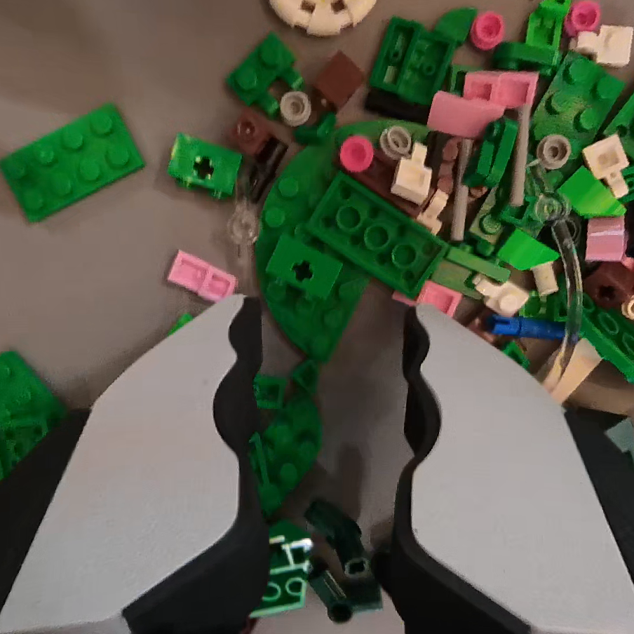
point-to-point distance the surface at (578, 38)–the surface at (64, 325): 0.146 m
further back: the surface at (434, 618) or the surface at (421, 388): the surface at (421, 388)
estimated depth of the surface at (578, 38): 0.135 m
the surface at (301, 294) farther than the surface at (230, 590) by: 0.076 m
